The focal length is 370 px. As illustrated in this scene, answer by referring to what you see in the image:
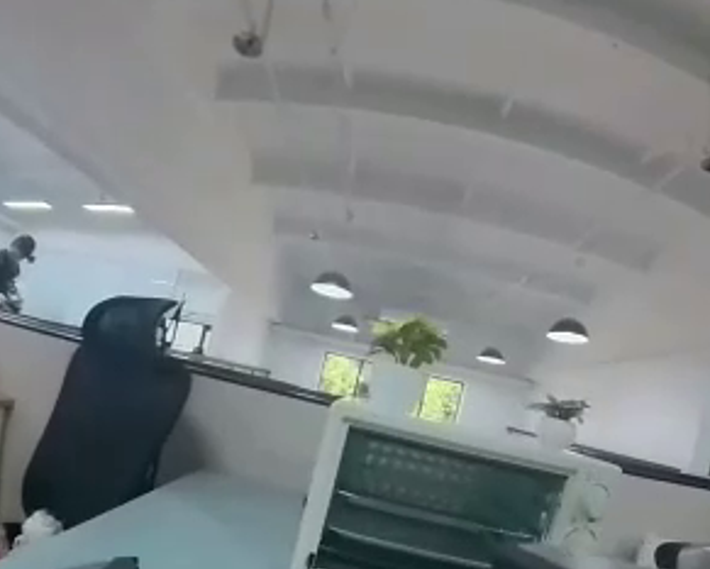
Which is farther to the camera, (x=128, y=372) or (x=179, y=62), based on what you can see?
(x=179, y=62)

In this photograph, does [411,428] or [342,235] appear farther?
[342,235]

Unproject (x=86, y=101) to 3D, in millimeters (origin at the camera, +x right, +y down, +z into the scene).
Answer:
(-1799, -1380, 2165)

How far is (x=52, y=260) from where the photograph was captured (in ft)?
13.212

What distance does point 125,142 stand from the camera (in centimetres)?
264.1

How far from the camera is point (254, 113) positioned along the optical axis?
3.680 meters

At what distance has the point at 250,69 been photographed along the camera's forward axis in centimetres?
321.7

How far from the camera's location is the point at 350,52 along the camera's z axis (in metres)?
2.953

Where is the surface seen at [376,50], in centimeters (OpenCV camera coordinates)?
(20.3, -190.8, 289.0)

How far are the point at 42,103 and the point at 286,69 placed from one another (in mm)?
2029

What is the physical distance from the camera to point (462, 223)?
14.443 ft

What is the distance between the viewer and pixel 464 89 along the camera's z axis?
3088mm

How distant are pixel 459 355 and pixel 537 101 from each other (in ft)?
12.553

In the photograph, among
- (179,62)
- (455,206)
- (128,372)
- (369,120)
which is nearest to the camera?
(128,372)

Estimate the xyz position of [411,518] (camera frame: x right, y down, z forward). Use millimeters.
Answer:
(87, 324, 449)

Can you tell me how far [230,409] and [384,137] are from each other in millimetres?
3431

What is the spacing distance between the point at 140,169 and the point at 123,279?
1841 millimetres

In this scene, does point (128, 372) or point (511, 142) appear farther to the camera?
point (511, 142)

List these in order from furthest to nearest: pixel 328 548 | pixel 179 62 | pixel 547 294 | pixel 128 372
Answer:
pixel 547 294, pixel 179 62, pixel 128 372, pixel 328 548

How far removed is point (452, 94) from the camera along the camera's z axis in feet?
10.437

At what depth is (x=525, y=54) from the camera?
2591mm

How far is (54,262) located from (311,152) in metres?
3.570

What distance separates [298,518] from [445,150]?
369.3 cm
